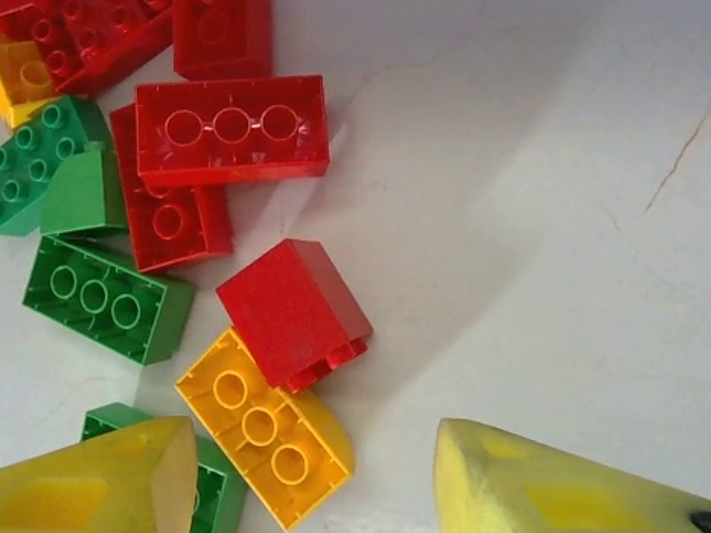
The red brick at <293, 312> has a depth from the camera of 19.1 centimetres.
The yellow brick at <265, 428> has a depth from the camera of 20.7 centimetres.
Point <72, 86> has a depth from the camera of 23.1 centimetres.
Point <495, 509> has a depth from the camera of 6.8 centimetres.
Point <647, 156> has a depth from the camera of 19.1 centimetres.
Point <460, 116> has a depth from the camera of 20.7 centimetres.
